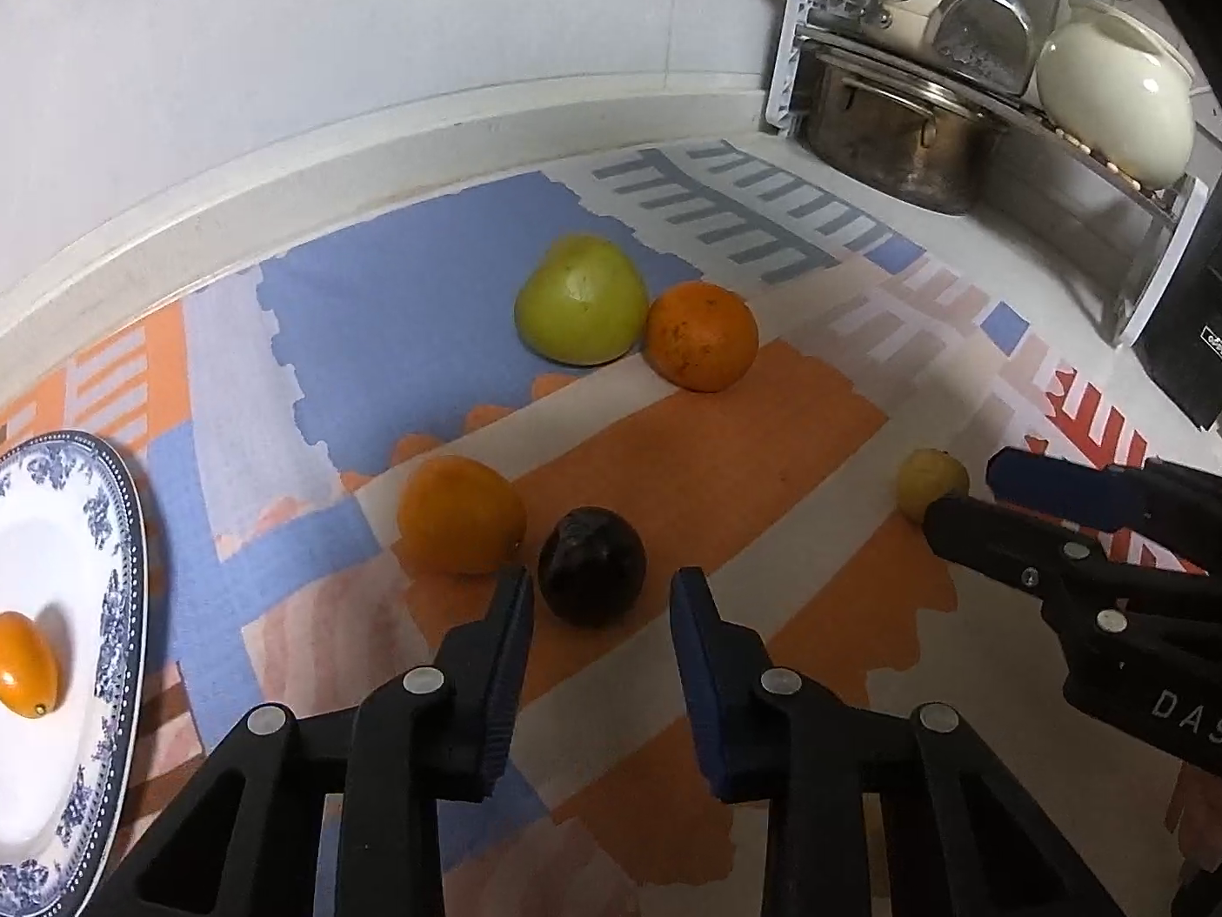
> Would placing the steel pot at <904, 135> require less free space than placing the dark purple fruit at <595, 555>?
no
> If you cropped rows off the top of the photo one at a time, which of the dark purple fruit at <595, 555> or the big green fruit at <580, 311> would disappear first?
the big green fruit
